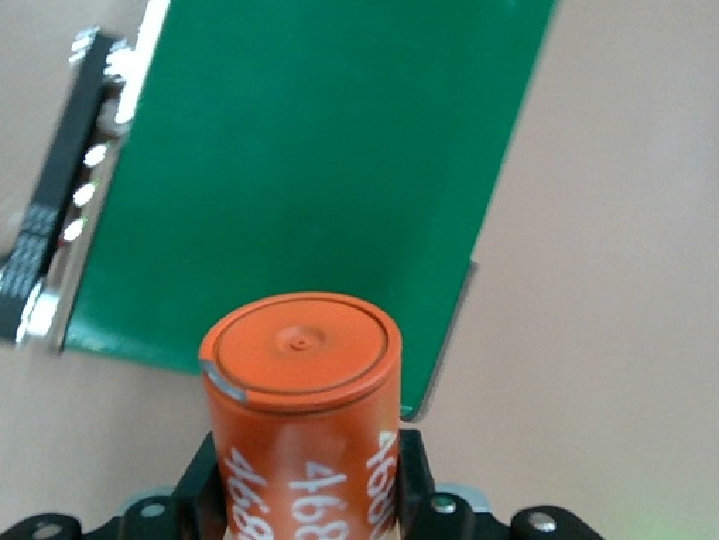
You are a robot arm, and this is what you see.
**Question:** What's the z-distance of the spot at pixel (x=684, y=485) from the camera?
**Answer:** About 42.7 cm.

**Question:** Is the spot at pixel (x=195, y=420) farther from the camera than the spot at pixel (x=540, y=23)?
**Answer:** Yes.

**Question:** Quick one: depth of the spot at pixel (x=438, y=339)?
**Answer:** About 24.7 cm.

**Question:** Along the viewing direction, how far away is the spot at pixel (x=86, y=277)?
**Answer:** About 19.5 cm.

**Question:** Please report the distance between the lens and the spot at pixel (x=246, y=501).
**Answer:** About 12.4 cm.

**Question:** Check whether the distance from the camera to the spot at pixel (x=332, y=471) is below 6 cm.
**Answer:** No.

